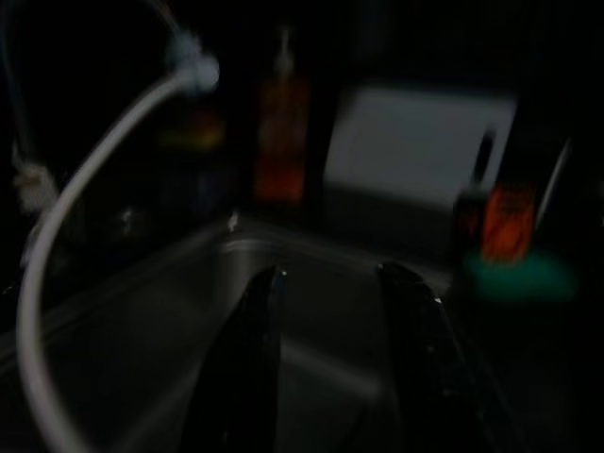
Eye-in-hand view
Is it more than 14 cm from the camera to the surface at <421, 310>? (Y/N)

N

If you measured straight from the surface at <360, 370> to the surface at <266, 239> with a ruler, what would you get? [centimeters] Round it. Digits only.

22

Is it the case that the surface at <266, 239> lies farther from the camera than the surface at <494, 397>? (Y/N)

Y

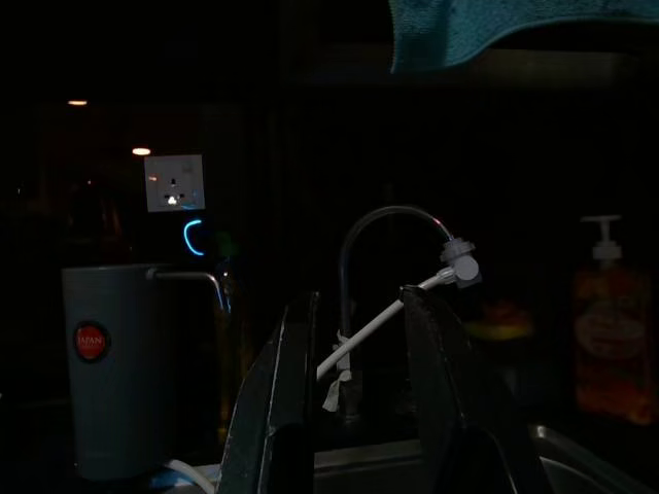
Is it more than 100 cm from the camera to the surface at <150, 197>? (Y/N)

N

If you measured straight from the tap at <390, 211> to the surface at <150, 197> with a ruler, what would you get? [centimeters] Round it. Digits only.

34

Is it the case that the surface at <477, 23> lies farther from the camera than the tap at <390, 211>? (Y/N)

N

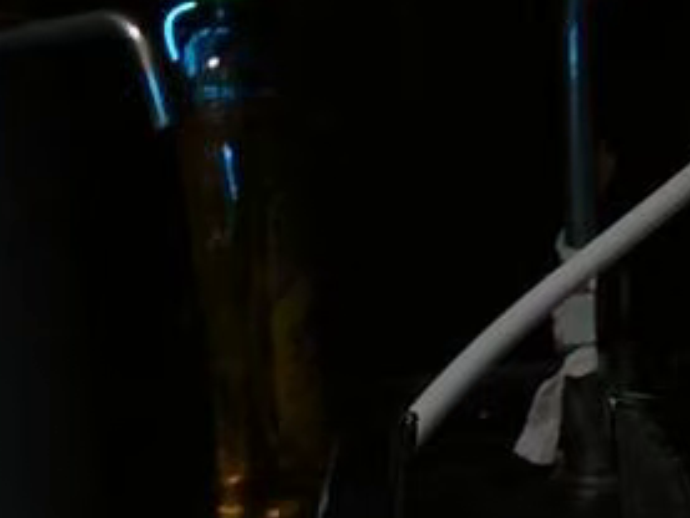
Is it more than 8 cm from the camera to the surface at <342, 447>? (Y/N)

Y

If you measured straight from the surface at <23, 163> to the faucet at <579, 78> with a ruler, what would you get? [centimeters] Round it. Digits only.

24

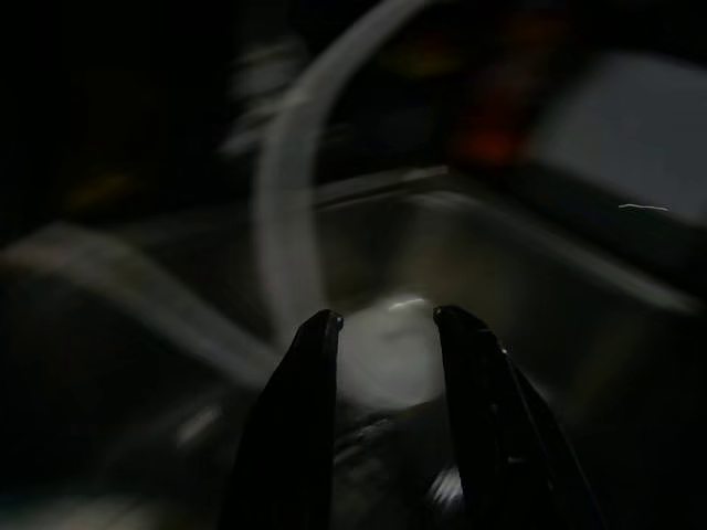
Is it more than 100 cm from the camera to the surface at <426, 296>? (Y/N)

N

